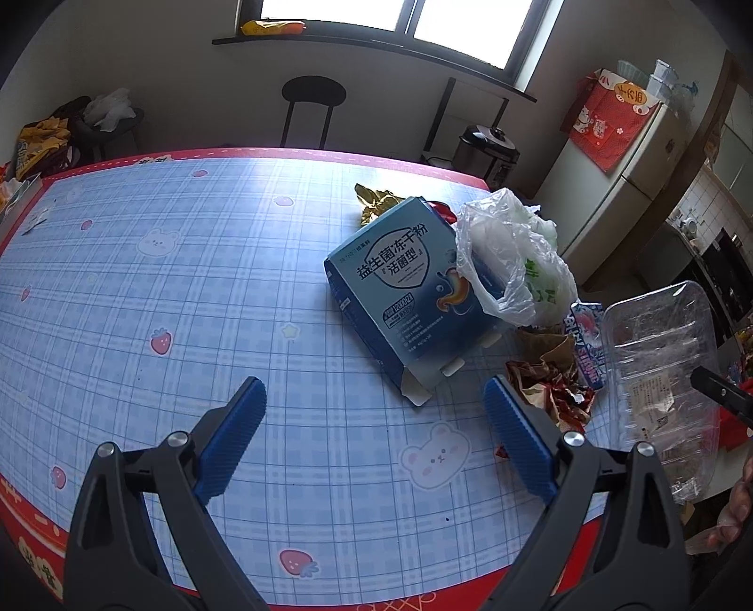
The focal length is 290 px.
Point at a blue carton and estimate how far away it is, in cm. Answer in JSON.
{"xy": [396, 283], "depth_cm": 26.8}
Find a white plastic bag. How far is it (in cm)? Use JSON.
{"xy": [503, 232], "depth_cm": 25.3}
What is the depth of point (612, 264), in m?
1.495
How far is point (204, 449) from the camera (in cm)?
6.4
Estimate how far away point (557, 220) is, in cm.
142.3
